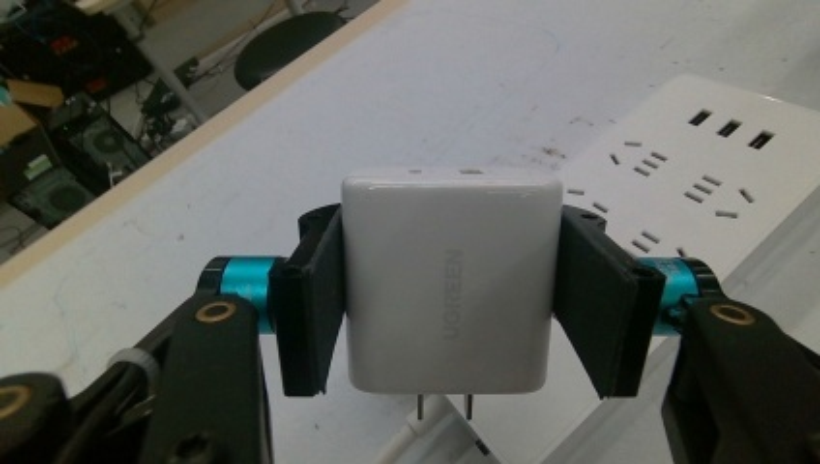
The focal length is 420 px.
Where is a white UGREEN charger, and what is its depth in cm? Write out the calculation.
Location: (451, 229)
Opposite edges: (347, 281), (552, 281)
Apparent size = 552 − 347 = 205 px
Real size ≈ 4.1 cm
Distance from the camera = focal length × real size ÷ apparent size = 420 × 4.1 ÷ 205 = 8.4 cm
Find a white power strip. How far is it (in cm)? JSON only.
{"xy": [699, 176], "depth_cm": 18.9}
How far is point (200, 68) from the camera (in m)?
2.136
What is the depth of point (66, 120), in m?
1.351
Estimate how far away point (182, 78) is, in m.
2.061
